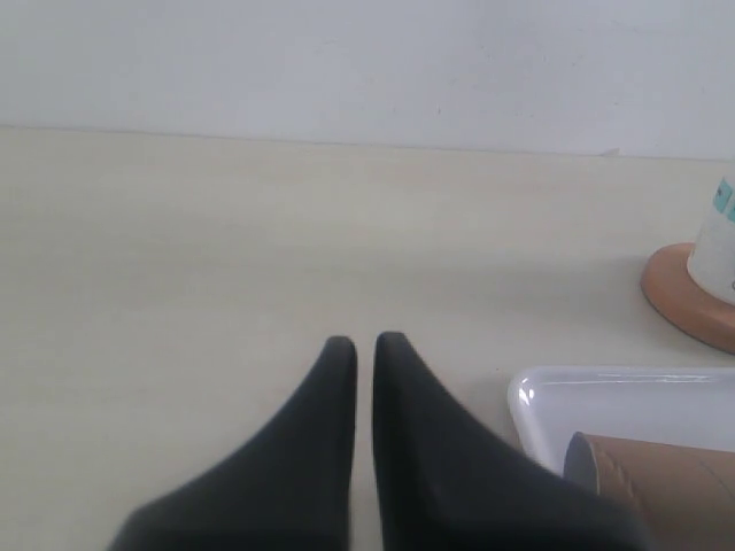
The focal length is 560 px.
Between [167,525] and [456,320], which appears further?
[456,320]

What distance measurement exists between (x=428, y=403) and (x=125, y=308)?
369 millimetres

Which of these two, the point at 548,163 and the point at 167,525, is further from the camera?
the point at 548,163

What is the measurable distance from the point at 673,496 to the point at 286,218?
38.1 cm

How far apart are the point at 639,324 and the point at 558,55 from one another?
0.338 m

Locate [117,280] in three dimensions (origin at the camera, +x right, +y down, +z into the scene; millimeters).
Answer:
(-188, 23, 433)

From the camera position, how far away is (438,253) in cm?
49.7

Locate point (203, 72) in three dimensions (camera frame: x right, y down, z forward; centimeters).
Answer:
(-17.9, -19.7, 63.2)

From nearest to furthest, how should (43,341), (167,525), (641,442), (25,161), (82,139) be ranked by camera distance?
1. (167,525)
2. (641,442)
3. (43,341)
4. (25,161)
5. (82,139)

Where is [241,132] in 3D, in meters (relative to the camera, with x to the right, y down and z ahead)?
(-0.147, -0.139, 0.673)

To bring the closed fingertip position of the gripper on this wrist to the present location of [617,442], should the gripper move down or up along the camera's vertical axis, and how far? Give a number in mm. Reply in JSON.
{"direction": "down", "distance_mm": 53}

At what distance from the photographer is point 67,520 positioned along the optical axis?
27.6 centimetres

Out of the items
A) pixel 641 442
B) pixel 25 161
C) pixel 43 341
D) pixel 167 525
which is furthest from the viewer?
pixel 25 161

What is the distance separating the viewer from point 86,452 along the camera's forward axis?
308mm

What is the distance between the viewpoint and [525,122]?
67.7cm

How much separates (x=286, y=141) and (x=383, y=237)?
9.13 inches

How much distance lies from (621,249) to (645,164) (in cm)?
22.4

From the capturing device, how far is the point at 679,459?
0.781 feet

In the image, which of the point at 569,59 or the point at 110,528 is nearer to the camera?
the point at 110,528

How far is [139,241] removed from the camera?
18.88 inches

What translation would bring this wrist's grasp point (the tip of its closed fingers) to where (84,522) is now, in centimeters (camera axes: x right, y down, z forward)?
(-13.7, 10.0, 15.6)

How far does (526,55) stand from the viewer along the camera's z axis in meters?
0.632

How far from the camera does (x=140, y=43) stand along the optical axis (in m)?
0.612

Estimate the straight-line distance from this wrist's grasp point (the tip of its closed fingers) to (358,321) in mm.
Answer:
293

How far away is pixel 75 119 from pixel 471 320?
51.9cm

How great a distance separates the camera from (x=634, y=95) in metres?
0.661

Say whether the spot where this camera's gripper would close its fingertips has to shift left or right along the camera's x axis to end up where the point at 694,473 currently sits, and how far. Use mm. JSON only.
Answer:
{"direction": "right", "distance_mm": 132}
